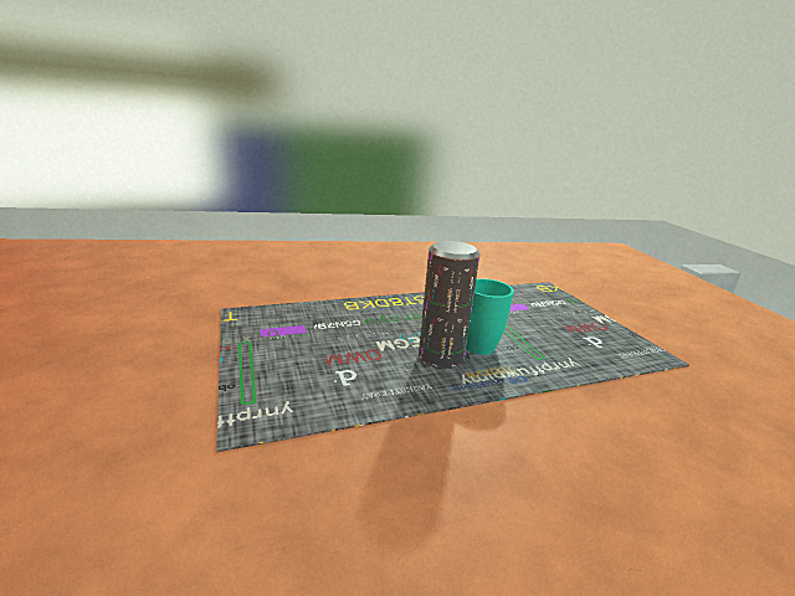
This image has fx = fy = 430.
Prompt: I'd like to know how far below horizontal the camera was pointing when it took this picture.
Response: roughly 24°

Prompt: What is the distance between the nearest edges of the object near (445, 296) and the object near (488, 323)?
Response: roughly 5 mm

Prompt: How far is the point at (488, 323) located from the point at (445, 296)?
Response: roughly 77 mm

